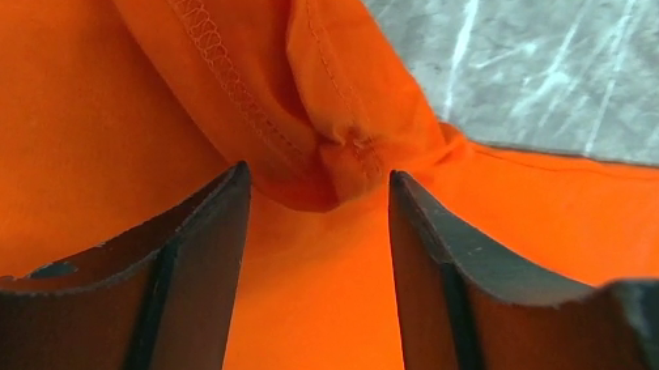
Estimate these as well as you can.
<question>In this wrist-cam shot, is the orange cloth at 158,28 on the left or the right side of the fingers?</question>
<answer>From what I can see, left.</answer>
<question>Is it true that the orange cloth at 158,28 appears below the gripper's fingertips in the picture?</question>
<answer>No.</answer>
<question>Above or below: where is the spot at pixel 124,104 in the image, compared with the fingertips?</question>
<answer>The spot at pixel 124,104 appears above the fingertips in the image.</answer>
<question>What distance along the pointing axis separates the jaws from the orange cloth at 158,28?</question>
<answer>Around 14 mm forward.</answer>
